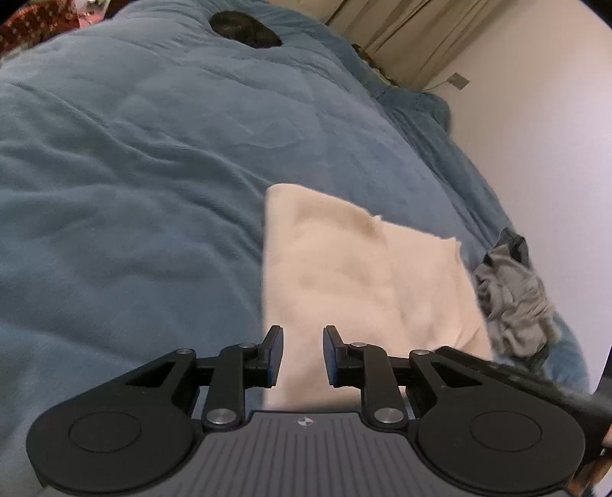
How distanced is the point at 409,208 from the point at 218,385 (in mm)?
404

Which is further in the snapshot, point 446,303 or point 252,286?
point 446,303

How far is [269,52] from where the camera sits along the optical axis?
67.2cm

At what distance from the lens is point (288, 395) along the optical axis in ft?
0.56

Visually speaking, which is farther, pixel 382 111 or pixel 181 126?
pixel 382 111

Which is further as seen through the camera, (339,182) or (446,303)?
(339,182)

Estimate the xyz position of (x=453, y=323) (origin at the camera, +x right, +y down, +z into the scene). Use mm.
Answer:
(167, 66, 289)

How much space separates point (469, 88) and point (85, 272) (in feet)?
6.02

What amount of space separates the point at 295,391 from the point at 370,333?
86 mm

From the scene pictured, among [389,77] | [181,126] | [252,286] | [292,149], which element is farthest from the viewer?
[389,77]

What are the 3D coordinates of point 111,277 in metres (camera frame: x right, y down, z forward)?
(-0.134, 0.008, 0.160)

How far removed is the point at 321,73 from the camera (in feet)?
2.33

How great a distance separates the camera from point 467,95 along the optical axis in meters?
1.22

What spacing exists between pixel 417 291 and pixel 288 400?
0.19 m

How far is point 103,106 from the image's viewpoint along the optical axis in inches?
8.81

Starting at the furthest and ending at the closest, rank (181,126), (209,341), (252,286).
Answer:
1. (181,126)
2. (252,286)
3. (209,341)

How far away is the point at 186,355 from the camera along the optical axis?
91mm

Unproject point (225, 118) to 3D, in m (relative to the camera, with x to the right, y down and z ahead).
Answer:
(-0.110, -0.198, 0.335)

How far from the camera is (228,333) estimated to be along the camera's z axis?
189 mm

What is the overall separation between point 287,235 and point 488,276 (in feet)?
1.39

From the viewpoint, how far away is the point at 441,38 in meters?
1.21

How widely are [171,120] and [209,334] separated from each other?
0.26 m

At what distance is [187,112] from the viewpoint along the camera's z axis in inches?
11.82
